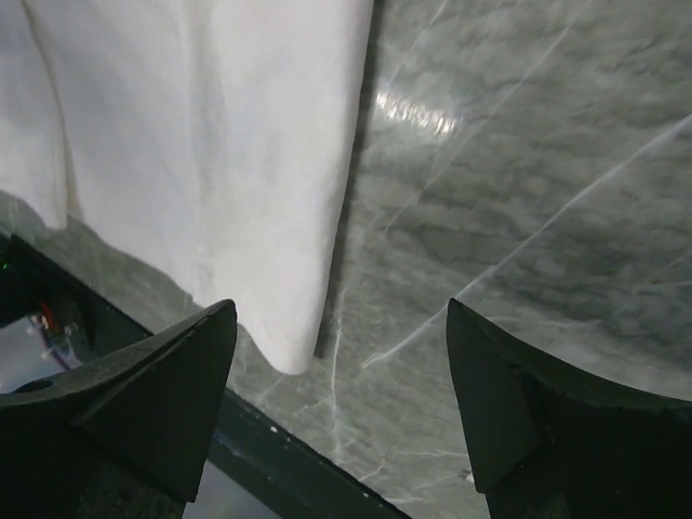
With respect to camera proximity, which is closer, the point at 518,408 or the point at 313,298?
the point at 518,408

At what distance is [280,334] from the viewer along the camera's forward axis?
0.227 meters

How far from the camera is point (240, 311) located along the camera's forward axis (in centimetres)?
25.2

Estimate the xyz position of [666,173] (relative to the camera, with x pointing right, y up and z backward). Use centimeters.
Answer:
(9.0, 2.4, -12.1)

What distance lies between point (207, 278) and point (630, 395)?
0.231 meters

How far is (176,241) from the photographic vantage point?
268mm

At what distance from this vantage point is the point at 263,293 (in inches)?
9.18

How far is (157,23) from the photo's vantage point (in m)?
0.192

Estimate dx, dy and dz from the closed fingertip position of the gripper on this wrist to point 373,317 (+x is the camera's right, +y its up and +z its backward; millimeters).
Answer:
(14, -11, -59)

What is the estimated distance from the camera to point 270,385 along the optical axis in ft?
0.944

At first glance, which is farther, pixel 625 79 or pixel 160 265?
pixel 160 265

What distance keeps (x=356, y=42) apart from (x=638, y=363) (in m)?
0.151

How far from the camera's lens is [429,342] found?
19.7cm

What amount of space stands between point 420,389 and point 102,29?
9.55 inches

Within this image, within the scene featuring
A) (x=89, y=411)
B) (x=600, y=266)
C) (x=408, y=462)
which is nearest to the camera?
(x=89, y=411)

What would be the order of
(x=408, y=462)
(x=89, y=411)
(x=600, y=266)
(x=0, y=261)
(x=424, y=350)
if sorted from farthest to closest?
(x=0, y=261) → (x=408, y=462) → (x=424, y=350) → (x=600, y=266) → (x=89, y=411)

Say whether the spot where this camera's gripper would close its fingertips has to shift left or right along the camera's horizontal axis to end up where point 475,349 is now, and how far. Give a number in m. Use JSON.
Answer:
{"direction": "right", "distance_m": 0.037}

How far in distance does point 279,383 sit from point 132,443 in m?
0.206

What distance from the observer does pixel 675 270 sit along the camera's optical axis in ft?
0.430

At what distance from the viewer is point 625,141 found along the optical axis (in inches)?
4.83

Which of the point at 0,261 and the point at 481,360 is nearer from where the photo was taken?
the point at 481,360

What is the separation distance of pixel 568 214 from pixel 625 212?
0.053 feet

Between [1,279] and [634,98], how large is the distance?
1.637 ft

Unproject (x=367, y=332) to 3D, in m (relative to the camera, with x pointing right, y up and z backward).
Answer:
(0.006, -0.038, -0.215)

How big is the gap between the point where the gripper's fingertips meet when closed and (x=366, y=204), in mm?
52

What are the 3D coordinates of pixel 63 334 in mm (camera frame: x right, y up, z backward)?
(-307, -81, -443)

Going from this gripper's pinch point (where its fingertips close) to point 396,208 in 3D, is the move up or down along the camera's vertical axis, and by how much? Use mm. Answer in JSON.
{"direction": "up", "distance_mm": 38}
